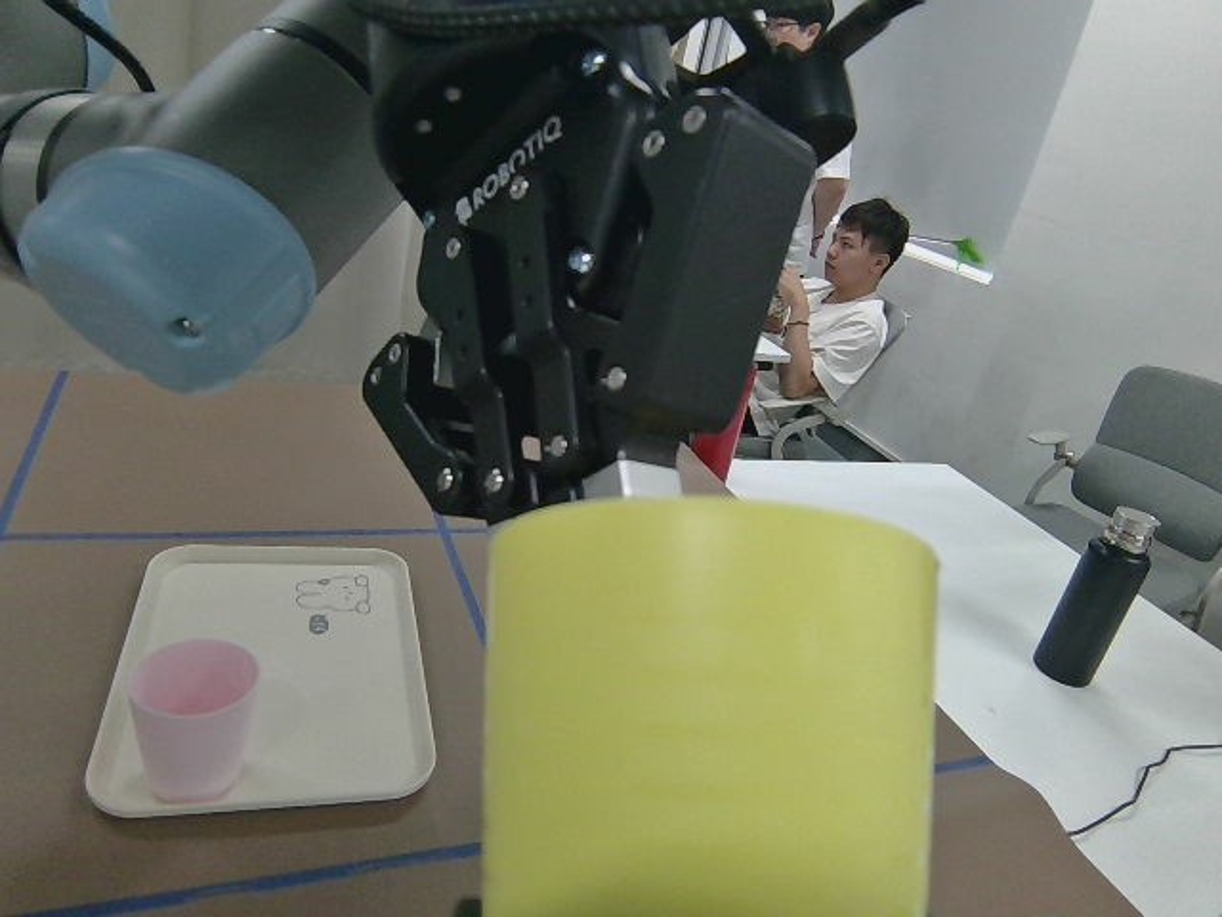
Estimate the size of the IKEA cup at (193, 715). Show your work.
Actual size ≈ 10.1 cm
Edges: (193, 640), (193, 801)
Apparent size = 801 - 640 = 161 px
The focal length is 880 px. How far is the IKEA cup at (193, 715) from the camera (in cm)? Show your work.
Depth = focal length × actual size / apparent size = 880 × 10.1 / 161 = 55.2 cm
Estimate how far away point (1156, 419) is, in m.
2.422
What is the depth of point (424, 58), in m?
0.208
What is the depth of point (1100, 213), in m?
2.750
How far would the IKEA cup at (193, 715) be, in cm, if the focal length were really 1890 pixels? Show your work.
Depth = focal length × actual size / apparent size = 1890 × 10.1 / 161 = 118.6 cm
